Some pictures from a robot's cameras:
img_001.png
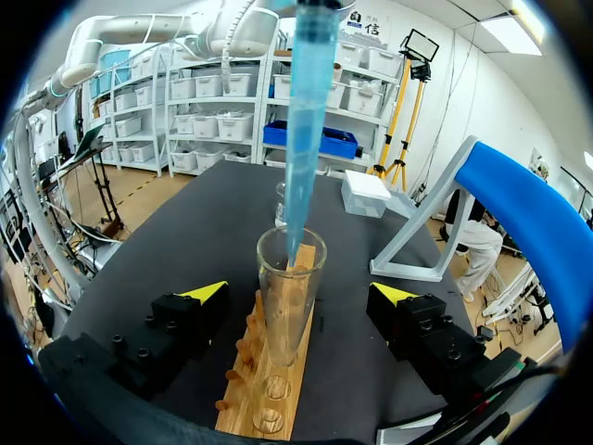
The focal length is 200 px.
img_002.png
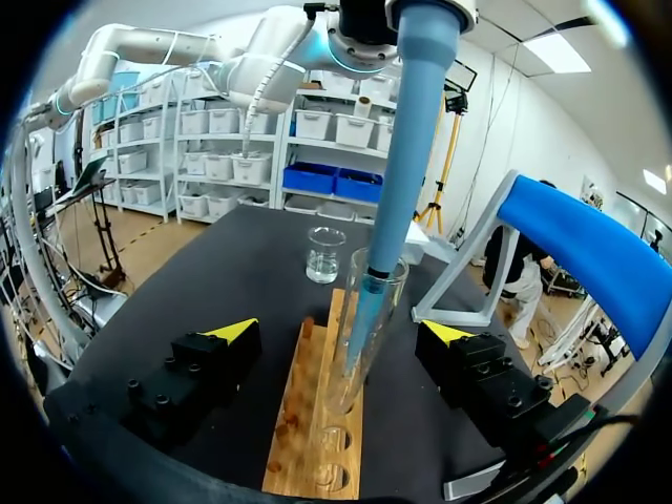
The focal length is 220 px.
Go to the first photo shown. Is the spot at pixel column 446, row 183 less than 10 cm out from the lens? nope
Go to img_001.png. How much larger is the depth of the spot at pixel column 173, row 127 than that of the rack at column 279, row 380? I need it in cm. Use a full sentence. Along the optical axis, the spot at pixel column 173, row 127 is offset behind the rack at column 279, row 380 by 194 cm.
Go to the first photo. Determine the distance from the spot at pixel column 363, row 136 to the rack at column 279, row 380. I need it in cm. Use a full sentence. The distance from the spot at pixel column 363, row 136 to the rack at column 279, row 380 is 233 cm.
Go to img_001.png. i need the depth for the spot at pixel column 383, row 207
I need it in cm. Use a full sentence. The camera is separated from the spot at pixel column 383, row 207 by 46 cm.
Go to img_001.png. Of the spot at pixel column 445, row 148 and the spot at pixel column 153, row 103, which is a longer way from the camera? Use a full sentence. Of the spot at pixel column 445, row 148 and the spot at pixel column 153, row 103, the one sitting further away is the spot at pixel column 445, row 148.
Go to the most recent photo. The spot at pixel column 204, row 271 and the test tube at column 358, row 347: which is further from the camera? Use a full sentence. From the camera's viewpoint, the farther of the spot at pixel column 204, row 271 and the test tube at column 358, row 347 is the spot at pixel column 204, row 271.
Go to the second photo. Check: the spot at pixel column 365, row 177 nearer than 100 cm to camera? nope
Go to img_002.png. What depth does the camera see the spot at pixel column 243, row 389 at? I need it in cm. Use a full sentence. The depth at the spot at pixel column 243, row 389 is 19 cm.
